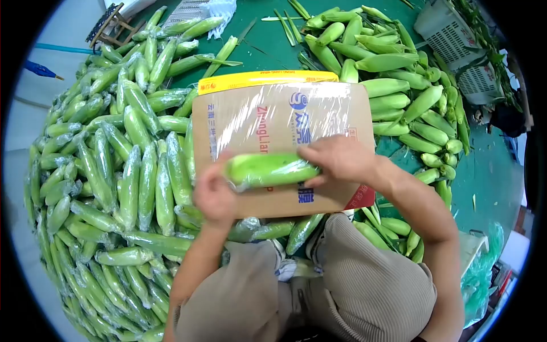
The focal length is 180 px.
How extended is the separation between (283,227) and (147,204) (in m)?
0.40

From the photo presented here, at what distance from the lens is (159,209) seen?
1.276 feet

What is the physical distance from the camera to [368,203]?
372 mm

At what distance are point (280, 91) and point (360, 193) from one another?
0.30 m

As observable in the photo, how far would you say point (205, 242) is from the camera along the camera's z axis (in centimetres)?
29.8

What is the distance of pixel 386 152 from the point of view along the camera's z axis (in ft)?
1.79

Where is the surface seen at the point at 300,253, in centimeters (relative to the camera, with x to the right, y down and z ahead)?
(10.8, 30.5, 59.3)

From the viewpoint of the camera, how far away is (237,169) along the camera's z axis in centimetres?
30.9

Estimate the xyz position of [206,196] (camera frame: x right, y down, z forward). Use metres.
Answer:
(-0.101, 0.039, 0.258)

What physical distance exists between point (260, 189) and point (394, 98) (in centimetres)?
52.4

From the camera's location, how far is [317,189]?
0.38 metres

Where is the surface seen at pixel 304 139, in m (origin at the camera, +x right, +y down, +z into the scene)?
(0.070, -0.069, 0.368)

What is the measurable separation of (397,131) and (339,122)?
33.7cm

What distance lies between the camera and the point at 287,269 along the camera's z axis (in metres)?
0.52

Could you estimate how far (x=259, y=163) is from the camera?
12.28 inches

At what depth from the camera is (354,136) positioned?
0.36 m

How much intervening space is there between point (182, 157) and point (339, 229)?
0.43 m
